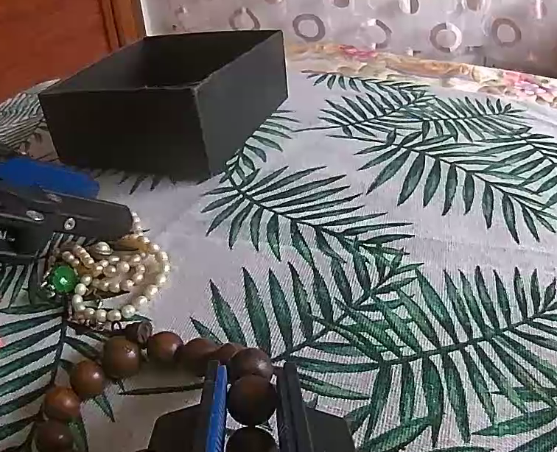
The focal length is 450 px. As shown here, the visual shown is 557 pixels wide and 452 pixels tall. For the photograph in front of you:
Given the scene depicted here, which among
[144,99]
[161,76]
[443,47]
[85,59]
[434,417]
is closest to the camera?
[434,417]

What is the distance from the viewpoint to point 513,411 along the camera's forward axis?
0.127m

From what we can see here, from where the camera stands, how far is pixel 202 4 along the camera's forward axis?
2.113m

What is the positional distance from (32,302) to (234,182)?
0.125 meters

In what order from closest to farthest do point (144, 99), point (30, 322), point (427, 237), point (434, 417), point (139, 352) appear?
point (434, 417) < point (139, 352) < point (30, 322) < point (427, 237) < point (144, 99)

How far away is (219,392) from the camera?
10.3cm

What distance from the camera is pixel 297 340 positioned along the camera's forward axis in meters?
0.161

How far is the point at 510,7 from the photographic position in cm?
166.1

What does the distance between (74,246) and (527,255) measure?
212mm

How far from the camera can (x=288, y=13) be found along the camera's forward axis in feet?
6.673

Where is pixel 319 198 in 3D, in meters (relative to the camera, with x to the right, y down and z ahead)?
(0.021, -0.014, 0.233)

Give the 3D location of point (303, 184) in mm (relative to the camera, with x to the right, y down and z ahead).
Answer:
(13, -22, 243)

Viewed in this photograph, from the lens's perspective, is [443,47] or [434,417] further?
[443,47]

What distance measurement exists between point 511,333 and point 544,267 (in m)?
0.046

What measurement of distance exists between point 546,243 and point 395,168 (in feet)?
0.310

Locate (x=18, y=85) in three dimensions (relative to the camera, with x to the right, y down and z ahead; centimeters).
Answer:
(-67.4, -38.8, 101.7)

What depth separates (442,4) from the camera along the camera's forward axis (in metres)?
1.776

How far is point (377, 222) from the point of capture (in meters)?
0.212

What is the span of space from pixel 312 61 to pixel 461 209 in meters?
1.205

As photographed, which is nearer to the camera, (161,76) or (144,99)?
(144,99)

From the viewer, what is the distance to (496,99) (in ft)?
1.078

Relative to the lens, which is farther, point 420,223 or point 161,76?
point 161,76

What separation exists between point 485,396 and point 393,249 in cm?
8.0
